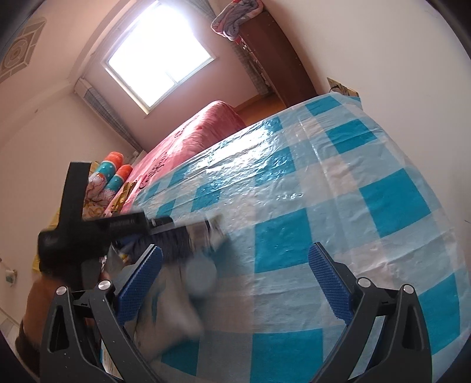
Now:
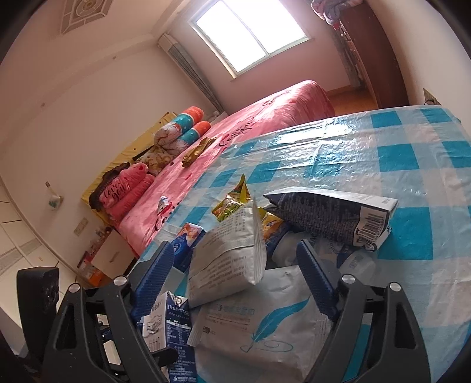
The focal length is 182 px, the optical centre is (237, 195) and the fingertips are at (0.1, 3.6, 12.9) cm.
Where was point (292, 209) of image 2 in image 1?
[169, 246]
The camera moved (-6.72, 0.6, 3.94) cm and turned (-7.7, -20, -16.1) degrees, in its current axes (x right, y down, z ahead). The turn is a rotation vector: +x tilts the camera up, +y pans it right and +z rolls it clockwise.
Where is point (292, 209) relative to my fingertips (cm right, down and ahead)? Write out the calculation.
Same point in image 1: (169, 246)
Lens distortion: too large to triangulate
Depth by eye ≈ 15.5 cm
Right of the camera ≈ 4.8 cm
Down from the camera ≈ 1.3 cm
From the fingertips = (right, down, depth) - fingertips = (4.8, 1.3, 15.5) - (0.1, 3.6, 12.9) = (4.7, -2.3, 2.6) cm
Is that point where the fingertips would close? no
